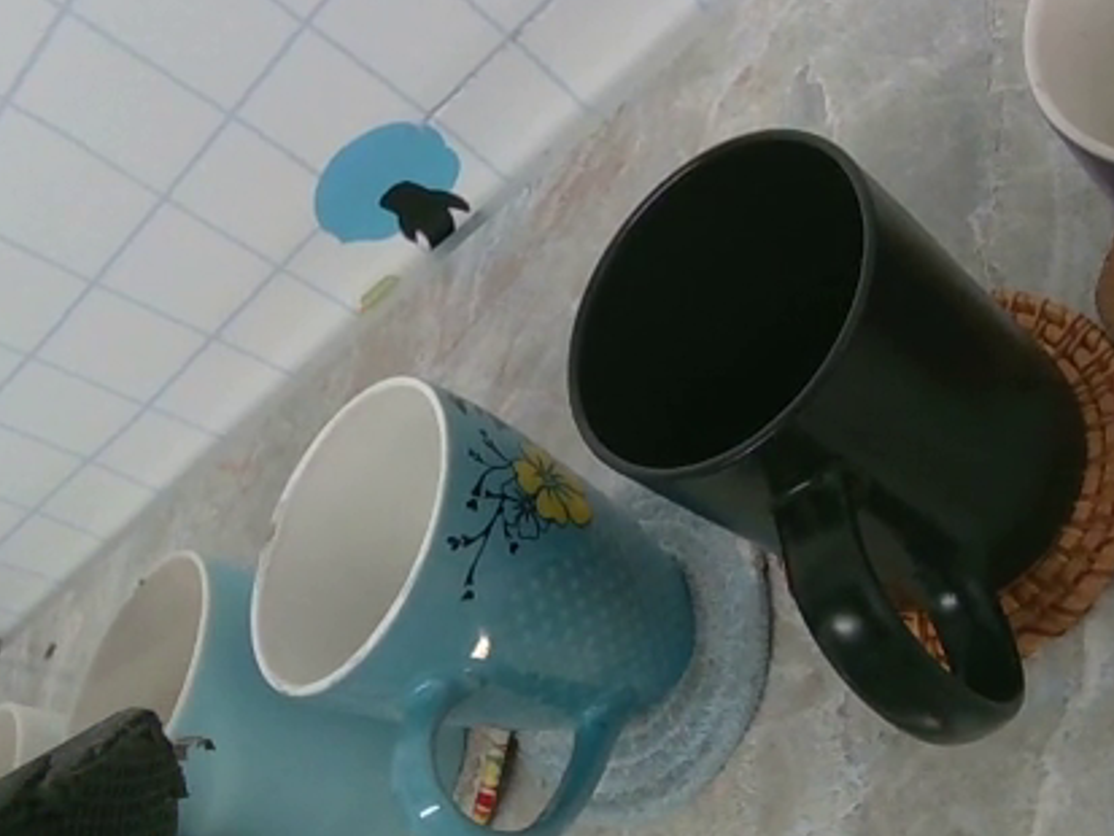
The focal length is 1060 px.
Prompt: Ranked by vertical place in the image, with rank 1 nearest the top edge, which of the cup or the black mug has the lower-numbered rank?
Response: the black mug

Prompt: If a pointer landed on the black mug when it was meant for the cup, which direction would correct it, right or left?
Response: left

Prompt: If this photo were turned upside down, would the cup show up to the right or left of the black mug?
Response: right

